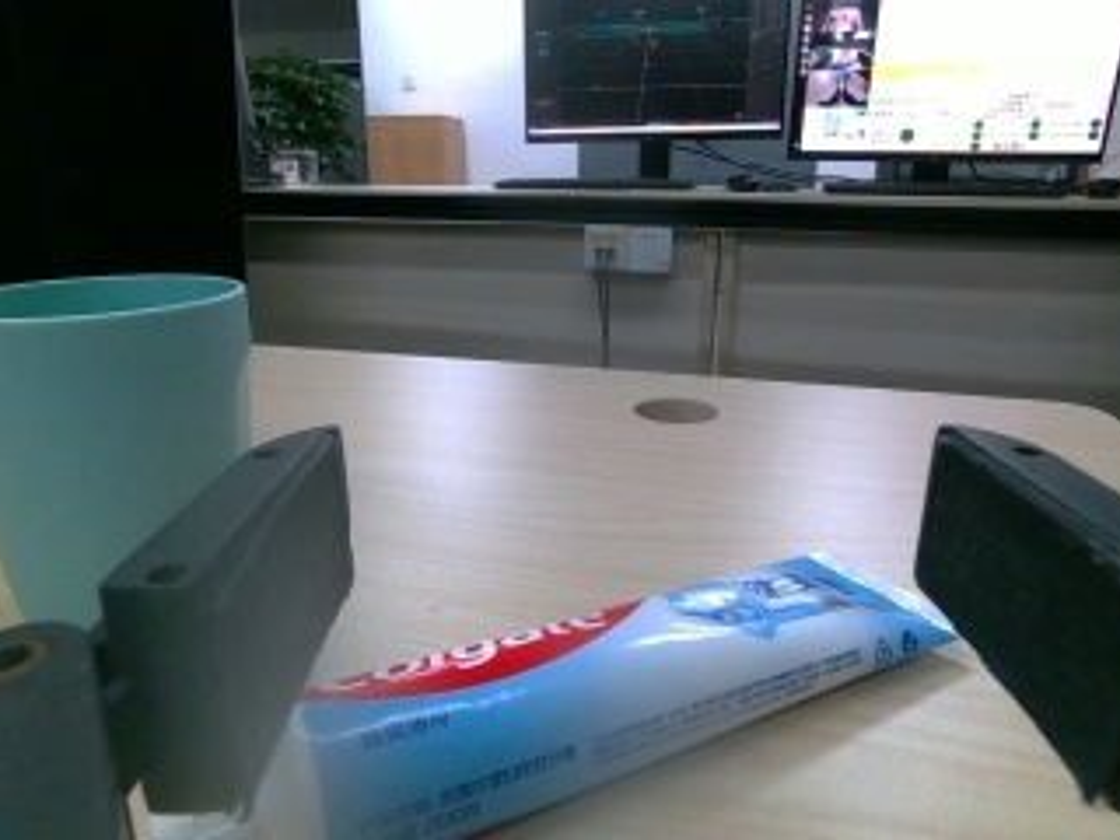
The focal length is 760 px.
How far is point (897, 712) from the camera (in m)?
0.200
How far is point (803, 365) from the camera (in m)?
1.481
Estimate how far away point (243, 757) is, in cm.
6.7
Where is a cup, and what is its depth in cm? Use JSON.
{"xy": [89, 369], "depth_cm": 19.4}
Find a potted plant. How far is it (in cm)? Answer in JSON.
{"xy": [306, 117], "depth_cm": 229.4}
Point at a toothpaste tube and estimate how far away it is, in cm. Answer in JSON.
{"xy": [453, 740], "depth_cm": 14.9}
